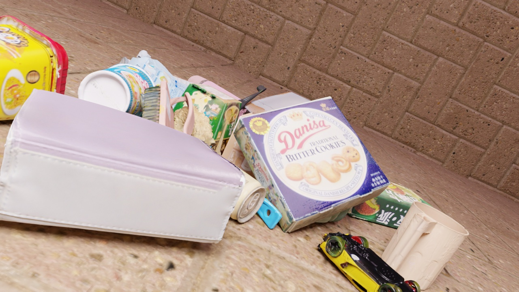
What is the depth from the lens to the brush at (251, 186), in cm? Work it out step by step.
Edge pixels: (193, 107), (272, 229)
Real span parallel to the image plane ≈ 21.9 cm
Apparent span = √((272 − 193)² + (229 − 107)²) = 145 px
Focal length ≈ 370 px
Distance from the camera = focal length × real span ÷ apparent span = 370 × 21.9 ÷ 145 = 55.9 cm
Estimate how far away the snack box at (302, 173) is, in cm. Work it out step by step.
Edge pixels: (282, 107), (340, 219)
Real span parallel to the image plane ≈ 19.5 cm
Apparent span = √((340 − 282)² + (219 − 107)²) = 126 px
Distance from the camera = focal length × real span ÷ apparent span = 370 × 19.5 ÷ 126 = 57.3 cm
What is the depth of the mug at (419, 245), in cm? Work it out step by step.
Edge pixels: (444, 213), (399, 274)
Real span parallel to the image plane ≈ 11.0 cm
Apparent span = √((444 − 399)² + (274 − 213)²) = 76 px
Distance from the camera = focal length × real span ÷ apparent span = 370 × 11.0 ÷ 76 = 53.6 cm
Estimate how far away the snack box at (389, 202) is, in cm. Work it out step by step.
Edge pixels: (348, 214), (428, 204)
Real span parallel to the image plane ≈ 17.1 cm
Apparent span = √((428 − 348)² + (214 − 204)²) = 81 px
Distance from the camera = focal length × real span ÷ apparent span = 370 × 17.1 ÷ 81 = 78.1 cm
